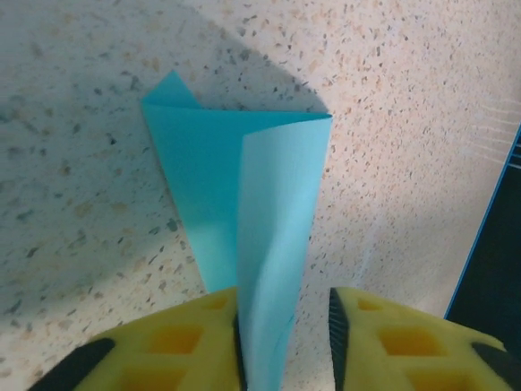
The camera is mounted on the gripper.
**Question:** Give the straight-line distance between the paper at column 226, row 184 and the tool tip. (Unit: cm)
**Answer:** 4.5 centimetres

